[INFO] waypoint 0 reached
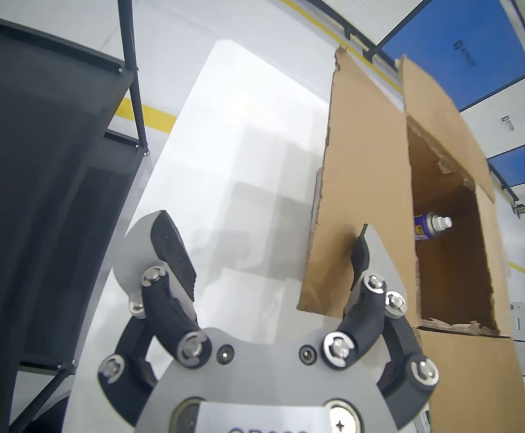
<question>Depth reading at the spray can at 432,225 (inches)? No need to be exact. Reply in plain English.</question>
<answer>It's about 12 in away.</answer>
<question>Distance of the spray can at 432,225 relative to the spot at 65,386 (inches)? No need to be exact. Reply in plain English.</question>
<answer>I'd say 38 in.</answer>
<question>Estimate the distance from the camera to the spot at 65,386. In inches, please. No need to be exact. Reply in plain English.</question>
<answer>It's 19 in away.</answer>
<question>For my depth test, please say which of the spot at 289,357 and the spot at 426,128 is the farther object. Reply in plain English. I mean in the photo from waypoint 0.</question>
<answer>The spot at 426,128 is more distant.</answer>
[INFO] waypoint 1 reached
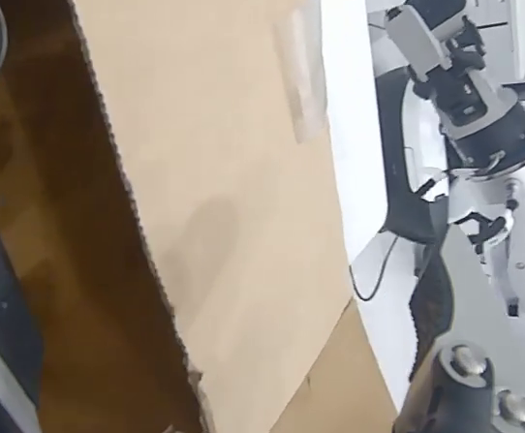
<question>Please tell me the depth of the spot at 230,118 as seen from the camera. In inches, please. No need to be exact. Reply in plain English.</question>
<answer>6 in, roughly.</answer>
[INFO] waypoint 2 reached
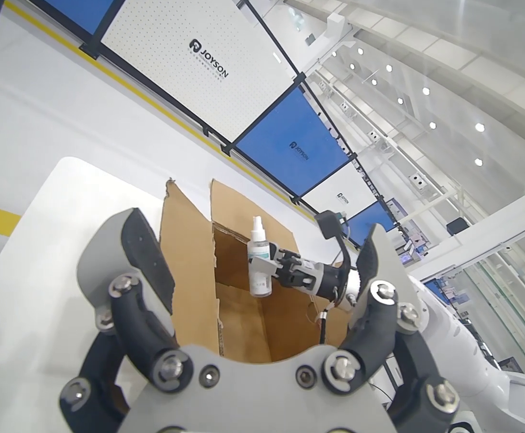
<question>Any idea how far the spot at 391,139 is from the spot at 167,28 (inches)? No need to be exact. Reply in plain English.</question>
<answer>The distance is about 247 in.</answer>
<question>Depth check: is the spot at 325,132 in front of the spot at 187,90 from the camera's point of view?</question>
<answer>No</answer>
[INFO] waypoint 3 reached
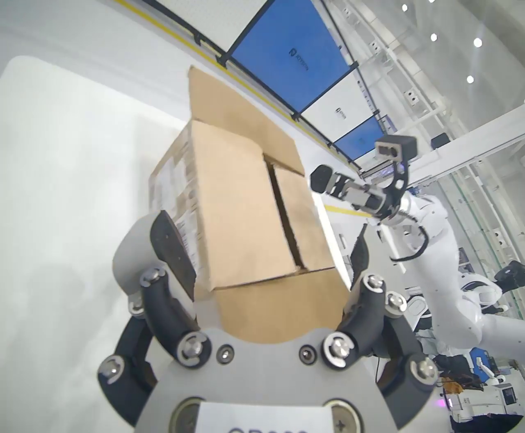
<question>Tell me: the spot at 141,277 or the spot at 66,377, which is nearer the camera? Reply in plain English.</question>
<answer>Closer: the spot at 141,277</answer>
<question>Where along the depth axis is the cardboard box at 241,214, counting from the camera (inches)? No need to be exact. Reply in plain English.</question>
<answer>Roughly 10 in.</answer>
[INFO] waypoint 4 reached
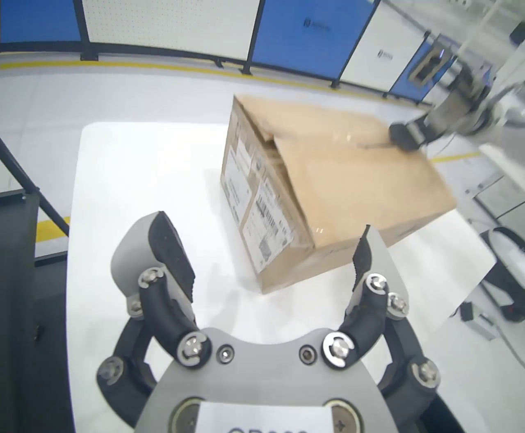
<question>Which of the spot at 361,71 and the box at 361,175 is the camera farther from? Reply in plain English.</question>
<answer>The spot at 361,71.</answer>
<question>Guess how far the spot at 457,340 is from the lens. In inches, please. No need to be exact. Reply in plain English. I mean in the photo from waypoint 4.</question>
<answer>47 in from the camera.</answer>
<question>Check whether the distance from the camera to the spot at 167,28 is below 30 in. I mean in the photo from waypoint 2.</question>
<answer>No</answer>
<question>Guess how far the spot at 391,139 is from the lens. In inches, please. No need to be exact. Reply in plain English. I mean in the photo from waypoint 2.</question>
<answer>The depth is 246 in.</answer>
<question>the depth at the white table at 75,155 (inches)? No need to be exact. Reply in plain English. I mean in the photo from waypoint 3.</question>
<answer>Roughly 11 in from the viewpoint.</answer>
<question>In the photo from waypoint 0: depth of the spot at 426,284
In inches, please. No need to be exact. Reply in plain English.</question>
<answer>14 in or so.</answer>
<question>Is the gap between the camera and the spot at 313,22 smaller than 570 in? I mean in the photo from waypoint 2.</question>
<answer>Yes</answer>
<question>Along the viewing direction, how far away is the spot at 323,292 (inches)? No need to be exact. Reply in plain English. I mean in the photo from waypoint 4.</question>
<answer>13 in.</answer>
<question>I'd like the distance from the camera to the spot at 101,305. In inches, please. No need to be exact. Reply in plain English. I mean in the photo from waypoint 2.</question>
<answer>It's 3 in away.</answer>
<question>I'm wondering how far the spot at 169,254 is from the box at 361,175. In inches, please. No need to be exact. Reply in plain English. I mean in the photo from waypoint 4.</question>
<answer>Just about 9 in.</answer>
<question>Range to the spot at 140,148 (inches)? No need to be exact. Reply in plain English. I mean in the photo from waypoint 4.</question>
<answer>15 in from the camera.</answer>
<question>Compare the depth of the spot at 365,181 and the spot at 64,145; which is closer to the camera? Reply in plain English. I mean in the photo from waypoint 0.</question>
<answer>The spot at 365,181 is the nearer one.</answer>
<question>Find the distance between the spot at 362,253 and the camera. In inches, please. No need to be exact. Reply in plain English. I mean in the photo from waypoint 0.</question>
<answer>Estimated at 4 in.</answer>
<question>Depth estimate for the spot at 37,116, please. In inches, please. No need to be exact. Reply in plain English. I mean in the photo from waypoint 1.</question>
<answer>It's 10 in away.</answer>
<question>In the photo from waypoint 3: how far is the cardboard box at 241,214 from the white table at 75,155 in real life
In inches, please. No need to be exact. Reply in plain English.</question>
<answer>The distance is about 11 in.</answer>
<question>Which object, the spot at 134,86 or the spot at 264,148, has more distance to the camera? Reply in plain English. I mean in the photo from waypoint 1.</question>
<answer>The spot at 264,148, it's more distant.</answer>
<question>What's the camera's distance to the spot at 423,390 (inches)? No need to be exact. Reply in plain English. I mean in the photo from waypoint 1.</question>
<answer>Approximately 3 in.</answer>
